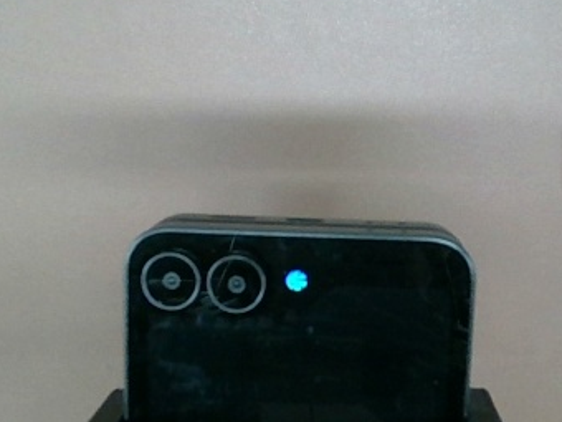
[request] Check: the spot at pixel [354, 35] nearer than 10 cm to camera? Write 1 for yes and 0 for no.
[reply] 0
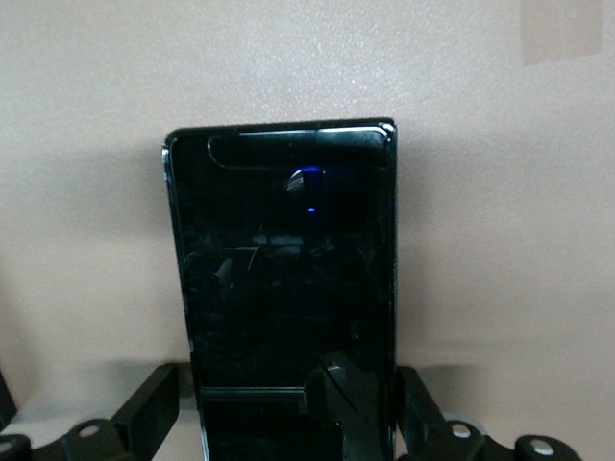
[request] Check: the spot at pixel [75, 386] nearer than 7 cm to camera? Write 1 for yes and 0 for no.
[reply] 0
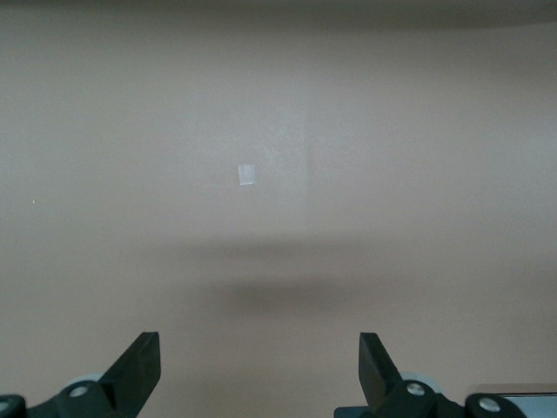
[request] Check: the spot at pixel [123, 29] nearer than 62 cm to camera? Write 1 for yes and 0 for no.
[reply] 1
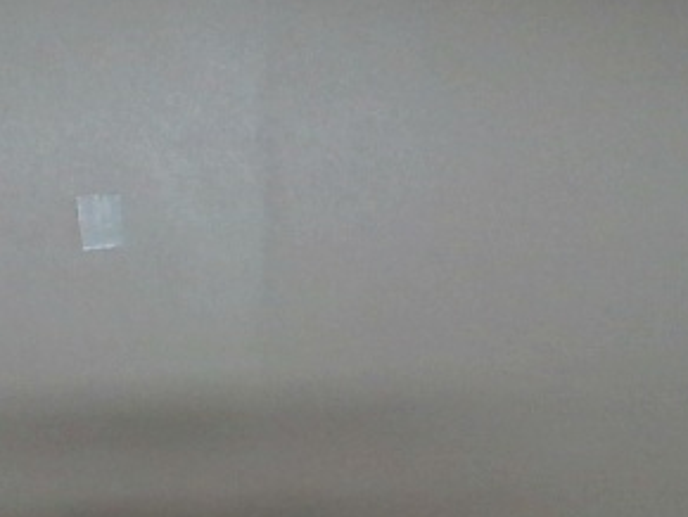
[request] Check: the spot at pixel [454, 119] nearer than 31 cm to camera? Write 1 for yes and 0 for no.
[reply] 0
